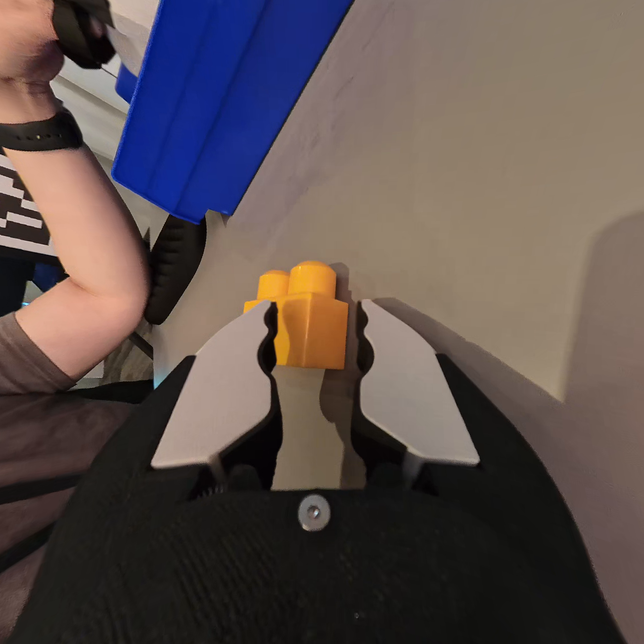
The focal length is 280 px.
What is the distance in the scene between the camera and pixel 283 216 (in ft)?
0.718

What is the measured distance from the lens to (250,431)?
0.226 ft

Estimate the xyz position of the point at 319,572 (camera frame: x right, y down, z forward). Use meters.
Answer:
(-0.001, 0.039, 0.044)

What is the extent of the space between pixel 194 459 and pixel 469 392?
7.4 centimetres

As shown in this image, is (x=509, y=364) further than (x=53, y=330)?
No

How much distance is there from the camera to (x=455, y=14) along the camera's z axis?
138mm

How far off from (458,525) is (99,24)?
312 millimetres

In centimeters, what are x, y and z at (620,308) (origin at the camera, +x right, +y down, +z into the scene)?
(9.1, -0.4, 8.6)

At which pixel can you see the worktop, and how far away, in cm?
(489, 167), 11.7 cm

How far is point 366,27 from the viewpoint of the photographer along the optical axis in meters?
0.183

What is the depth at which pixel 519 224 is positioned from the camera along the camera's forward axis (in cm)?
10.7

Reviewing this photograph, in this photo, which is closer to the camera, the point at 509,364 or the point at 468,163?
the point at 509,364

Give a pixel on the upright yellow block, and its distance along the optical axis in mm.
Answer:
(310, 331), 137 mm

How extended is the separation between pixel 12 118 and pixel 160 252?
0.178 metres

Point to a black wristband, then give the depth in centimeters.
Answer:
[34,135], 23.7 centimeters

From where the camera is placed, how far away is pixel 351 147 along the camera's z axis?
17.6cm

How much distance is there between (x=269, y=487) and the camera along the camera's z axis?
182 millimetres

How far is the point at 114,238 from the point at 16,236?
602mm

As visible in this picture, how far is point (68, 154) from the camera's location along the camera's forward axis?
259 millimetres

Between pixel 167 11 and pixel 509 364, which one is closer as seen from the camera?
pixel 509 364
